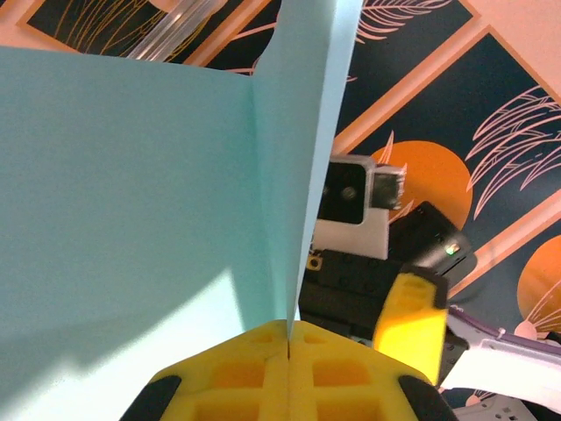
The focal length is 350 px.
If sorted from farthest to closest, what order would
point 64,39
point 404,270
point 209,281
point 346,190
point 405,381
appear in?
point 64,39 → point 346,190 → point 404,270 → point 209,281 → point 405,381

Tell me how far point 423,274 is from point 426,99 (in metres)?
0.577

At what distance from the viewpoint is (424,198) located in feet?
2.209

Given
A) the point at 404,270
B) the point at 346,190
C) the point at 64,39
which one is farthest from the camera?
the point at 64,39

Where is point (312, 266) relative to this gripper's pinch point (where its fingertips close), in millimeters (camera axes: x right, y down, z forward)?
(21, 1, 137)

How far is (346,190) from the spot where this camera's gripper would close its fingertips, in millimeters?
142

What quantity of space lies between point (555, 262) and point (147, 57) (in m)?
0.923

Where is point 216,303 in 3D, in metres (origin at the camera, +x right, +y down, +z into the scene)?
(-0.028, 0.042, 0.159)

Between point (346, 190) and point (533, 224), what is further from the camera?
point (533, 224)

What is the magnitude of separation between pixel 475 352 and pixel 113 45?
2.638 feet

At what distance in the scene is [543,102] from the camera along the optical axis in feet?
2.054

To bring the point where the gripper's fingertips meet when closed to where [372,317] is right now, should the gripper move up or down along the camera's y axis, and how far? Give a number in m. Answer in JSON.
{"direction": "down", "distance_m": 0.029}

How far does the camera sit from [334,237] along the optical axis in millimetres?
229

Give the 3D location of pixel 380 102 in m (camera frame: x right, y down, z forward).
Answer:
(0.203, -0.219, 0.687)

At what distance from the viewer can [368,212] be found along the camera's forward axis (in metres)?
0.219

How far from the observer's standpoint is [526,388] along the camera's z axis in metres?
0.337

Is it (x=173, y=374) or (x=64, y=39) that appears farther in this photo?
(x=64, y=39)

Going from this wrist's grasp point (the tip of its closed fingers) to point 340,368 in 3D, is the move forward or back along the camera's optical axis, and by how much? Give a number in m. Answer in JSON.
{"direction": "back", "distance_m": 0.021}

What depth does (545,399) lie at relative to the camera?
34.2 centimetres

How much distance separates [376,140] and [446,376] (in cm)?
48.0

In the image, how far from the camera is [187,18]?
75.1 centimetres

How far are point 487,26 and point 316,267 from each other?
0.667 meters

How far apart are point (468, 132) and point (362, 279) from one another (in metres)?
0.571

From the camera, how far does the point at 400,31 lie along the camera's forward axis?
0.672 m

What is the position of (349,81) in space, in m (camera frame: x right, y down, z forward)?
(0.143, -0.266, 0.701)

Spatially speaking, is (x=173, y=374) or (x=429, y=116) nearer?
(x=173, y=374)

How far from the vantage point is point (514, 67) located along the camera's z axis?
0.632m
